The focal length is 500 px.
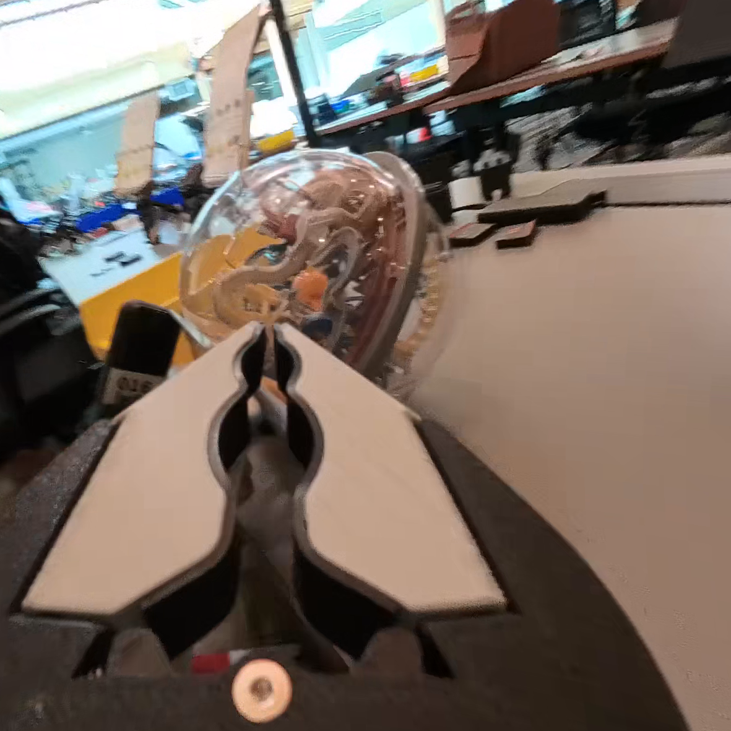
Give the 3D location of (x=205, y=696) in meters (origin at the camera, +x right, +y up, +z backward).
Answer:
(-0.017, -0.034, -0.049)

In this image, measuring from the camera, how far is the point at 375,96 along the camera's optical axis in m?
3.464

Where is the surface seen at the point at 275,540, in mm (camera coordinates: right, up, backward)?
(-61, -110, -305)

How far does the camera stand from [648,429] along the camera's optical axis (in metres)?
0.325

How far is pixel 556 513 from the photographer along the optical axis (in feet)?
0.933

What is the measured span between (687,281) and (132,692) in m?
0.517

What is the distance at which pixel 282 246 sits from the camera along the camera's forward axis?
224 mm

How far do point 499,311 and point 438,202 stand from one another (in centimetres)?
35.6

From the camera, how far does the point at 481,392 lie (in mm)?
396

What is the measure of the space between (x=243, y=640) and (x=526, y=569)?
23.6 cm

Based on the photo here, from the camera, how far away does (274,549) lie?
29.8 centimetres

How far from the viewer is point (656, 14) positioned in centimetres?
238.8

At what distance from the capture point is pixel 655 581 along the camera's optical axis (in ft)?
0.795

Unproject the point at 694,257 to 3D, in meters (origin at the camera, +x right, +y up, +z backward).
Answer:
(0.280, 0.096, -0.509)

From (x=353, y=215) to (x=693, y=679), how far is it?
220mm

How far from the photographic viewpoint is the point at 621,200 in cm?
68.7
